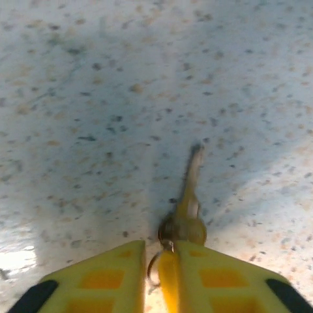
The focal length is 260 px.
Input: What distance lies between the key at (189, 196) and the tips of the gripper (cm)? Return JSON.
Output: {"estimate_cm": 2.4}
